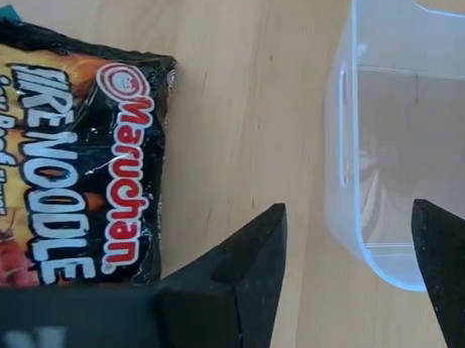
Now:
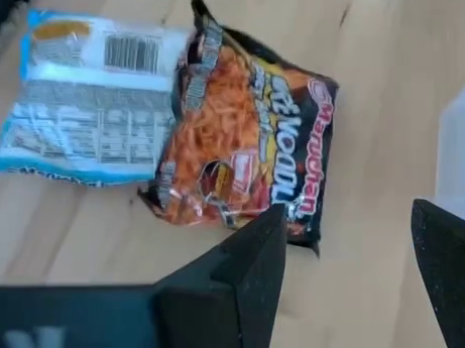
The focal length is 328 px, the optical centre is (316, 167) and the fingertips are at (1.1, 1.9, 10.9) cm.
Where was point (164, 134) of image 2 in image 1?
out of view
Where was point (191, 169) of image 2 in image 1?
out of view
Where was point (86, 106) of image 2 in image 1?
out of view
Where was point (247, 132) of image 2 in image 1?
out of view
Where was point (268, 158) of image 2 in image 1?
[11, 204]
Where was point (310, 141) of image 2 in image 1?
[114, 159]
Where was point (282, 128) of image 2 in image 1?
[36, 153]
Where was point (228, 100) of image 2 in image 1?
out of view
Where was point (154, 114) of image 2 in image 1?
out of view
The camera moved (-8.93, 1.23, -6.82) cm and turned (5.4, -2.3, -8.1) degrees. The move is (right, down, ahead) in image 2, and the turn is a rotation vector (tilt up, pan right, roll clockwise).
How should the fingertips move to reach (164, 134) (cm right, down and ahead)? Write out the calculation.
Match in image 1: out of view, so can't triangulate
Depth by eye ≈ 20.9 cm
Right of the camera = (x - centre x) · depth / focal length = (164 - 316) · 20.9 / 328 = -9.7 cm
Down from the camera = (y - centre y) · depth / focal length = (134 - 167) · 20.9 / 328 = -2.1 cm
Offset = (right, down, depth) - fingertips = (-9.7, -2.1, 20.9) - (1.1, 1.9, 10.9) = (-10.8, -4.0, 10.0) cm
Would the fingertips close on that exact spot? no
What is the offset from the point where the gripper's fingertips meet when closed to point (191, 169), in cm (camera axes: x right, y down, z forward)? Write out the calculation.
Match in image 1: out of view, so can't triangulate
Depth by eye ≈ 17.8 cm
Right of the camera = (x - centre x) · depth / focal length = (191 - 316) · 17.8 / 328 = -6.8 cm
Down from the camera = (y - centre y) · depth / focal length = (169 - 167) · 17.8 / 328 = 0.1 cm
Offset = (right, down, depth) - fingertips = (-6.8, 0.1, 17.8) - (1.1, 1.9, 10.9) = (-7.9, -1.8, 6.9) cm
Would the fingertips close on that exact spot? no
